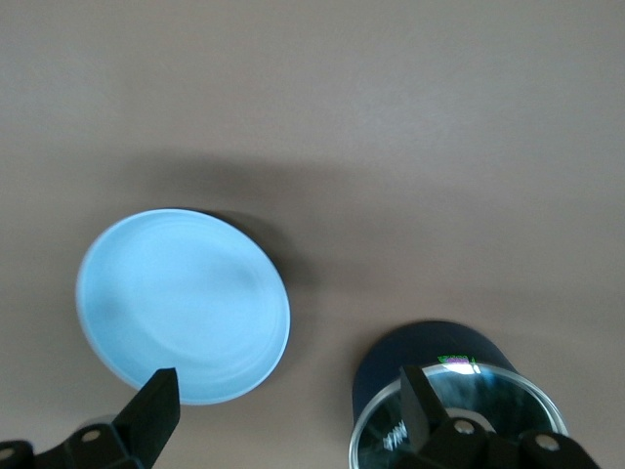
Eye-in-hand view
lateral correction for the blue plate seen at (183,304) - left
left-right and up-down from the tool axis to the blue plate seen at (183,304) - left 12 cm, then down 3 cm
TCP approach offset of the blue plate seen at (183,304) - 21 cm
